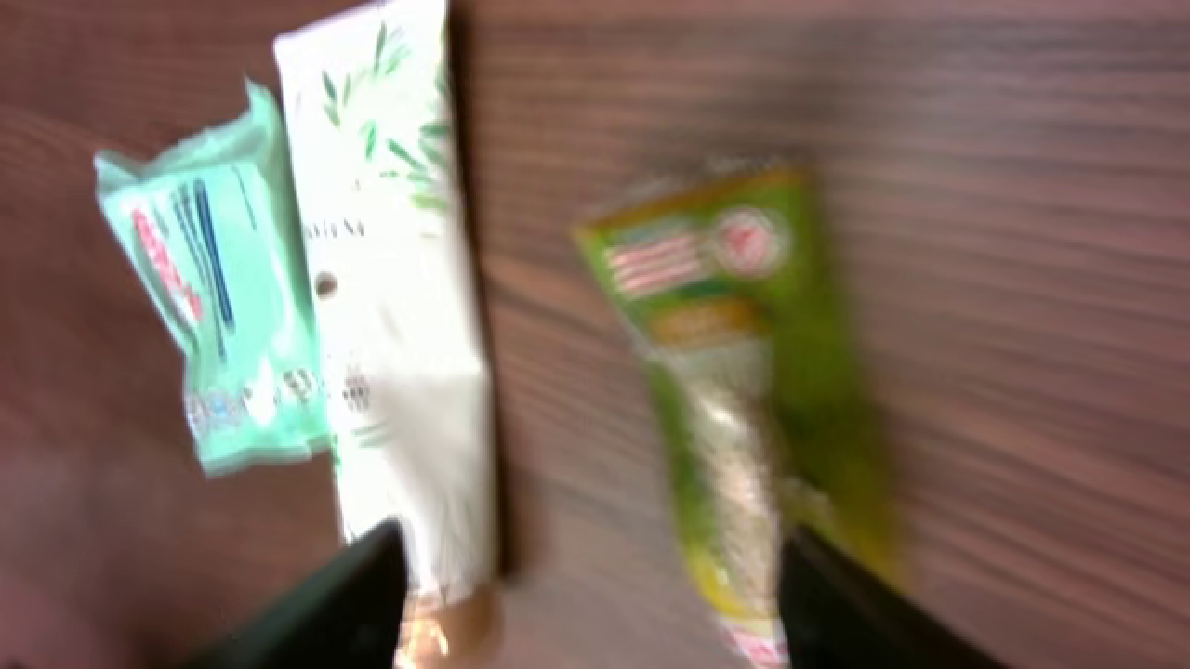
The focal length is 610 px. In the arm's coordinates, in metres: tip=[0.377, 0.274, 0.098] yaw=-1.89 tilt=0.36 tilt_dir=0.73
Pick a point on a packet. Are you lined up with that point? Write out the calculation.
Packet: pixel (196, 205)
Where the gripper would land: (692, 363)
Gap right in the picture: about -0.165 m
Gap up in the picture: about 0.048 m
Picture right, in the arm's axes = (cos(yaw), sin(yaw)) = (cos(-1.89), sin(-1.89)) = (-0.314, -0.949)
Picture up, in the arm's axes = (-sin(yaw), cos(yaw)) = (0.949, -0.314)
Move = gap right * picture right + gap up * picture up = -0.165 * (-0.314, -0.949) + 0.048 * (0.949, -0.314) = (0.097, 0.142) m
Target = tip + move = (0.377, 0.274) + (0.097, 0.142) = (0.474, 0.416) m
Distance to move = sqrt(0.097^2 + 0.142^2) = 0.172 m
Lined up (within 0.02 m)? 0.172 >= 0.02, so no
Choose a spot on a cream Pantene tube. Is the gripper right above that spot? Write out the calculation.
Cream Pantene tube: pixel (361, 62)
Where the gripper would land: (692, 363)
Gap right in the picture: about -0.102 m
Gap up in the picture: about 0.091 m
Picture right, in the arm's axes = (cos(yaw), sin(yaw)) = (cos(-1.89), sin(-1.89)) = (-0.314, -0.949)
Picture up, in the arm's axes = (-sin(yaw), cos(yaw)) = (0.949, -0.314)
Move = gap right * picture right + gap up * picture up = -0.102 * (-0.314, -0.949) + 0.091 * (0.949, -0.314) = (0.118, 0.068) m
Target = tip + move = (0.377, 0.274) + (0.118, 0.068) = (0.495, 0.342) m
Distance to move = sqrt(0.118^2 + 0.068^2) = 0.136 m
Lined up (within 0.02 m)? 0.136 >= 0.02, so no
